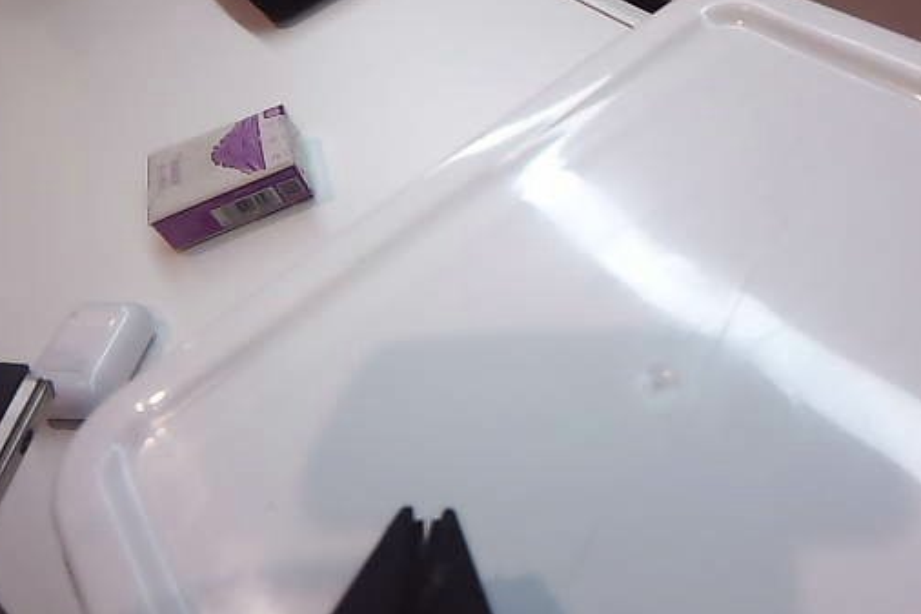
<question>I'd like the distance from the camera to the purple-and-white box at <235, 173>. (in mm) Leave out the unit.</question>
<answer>404</answer>
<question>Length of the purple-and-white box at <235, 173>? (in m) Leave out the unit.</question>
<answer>0.077</answer>
